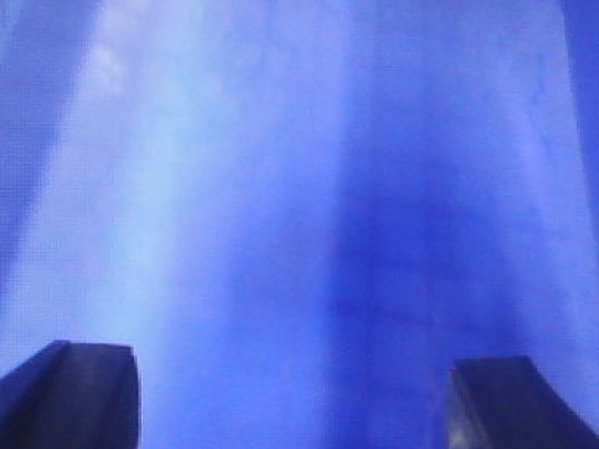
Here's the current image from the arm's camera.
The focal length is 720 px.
How far from the camera would you say the surface at (331, 435) is?
a. 293mm b. 551mm
a
For this image, determine the depth of the surface at (208, 240).
a. 124mm b. 200mm c. 323mm d. 76mm
c
At what distance from the camera does the surface at (262, 334) appear?
a. 307mm b. 68mm c. 145mm d. 32mm
a
